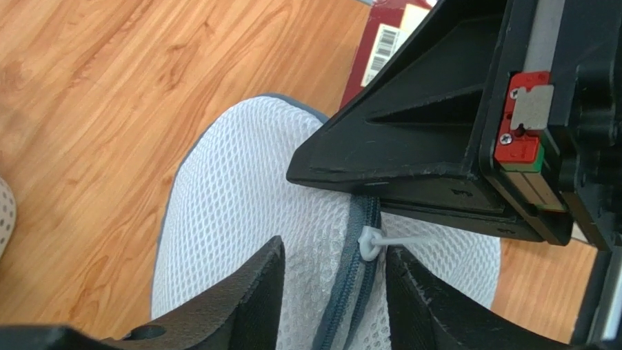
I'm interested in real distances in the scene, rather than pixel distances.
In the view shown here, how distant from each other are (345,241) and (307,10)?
390 millimetres

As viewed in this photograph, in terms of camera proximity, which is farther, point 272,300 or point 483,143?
point 272,300

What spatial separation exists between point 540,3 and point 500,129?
1.17 inches

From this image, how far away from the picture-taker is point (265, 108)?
0.629 feet

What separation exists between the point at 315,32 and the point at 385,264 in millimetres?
370

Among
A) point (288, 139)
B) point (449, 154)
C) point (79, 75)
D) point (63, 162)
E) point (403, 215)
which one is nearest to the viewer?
point (449, 154)

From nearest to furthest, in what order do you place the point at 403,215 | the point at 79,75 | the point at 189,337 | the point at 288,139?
the point at 189,337 → the point at 403,215 → the point at 288,139 → the point at 79,75

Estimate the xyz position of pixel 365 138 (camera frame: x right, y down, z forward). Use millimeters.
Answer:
(17, -11, 140)

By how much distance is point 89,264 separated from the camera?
14.98 inches

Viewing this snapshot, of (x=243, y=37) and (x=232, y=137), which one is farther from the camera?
(x=243, y=37)

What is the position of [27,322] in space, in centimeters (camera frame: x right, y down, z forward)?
(-22.6, 11.9, 36.4)

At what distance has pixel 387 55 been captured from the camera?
1.140 ft

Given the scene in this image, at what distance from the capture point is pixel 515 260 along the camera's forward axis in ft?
1.23

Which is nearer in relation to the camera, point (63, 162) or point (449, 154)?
point (449, 154)

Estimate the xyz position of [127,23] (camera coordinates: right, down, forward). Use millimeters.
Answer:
(-185, -153, 470)

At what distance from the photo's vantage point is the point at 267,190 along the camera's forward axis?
17.7 centimetres

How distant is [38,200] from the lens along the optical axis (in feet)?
1.32

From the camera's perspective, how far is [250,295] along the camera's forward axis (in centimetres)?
9.7

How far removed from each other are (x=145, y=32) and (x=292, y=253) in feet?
1.28

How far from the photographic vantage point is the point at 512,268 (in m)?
0.37

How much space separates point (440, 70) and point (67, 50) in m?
0.44

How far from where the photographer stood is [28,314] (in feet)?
1.20

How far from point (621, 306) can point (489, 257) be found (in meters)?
0.26
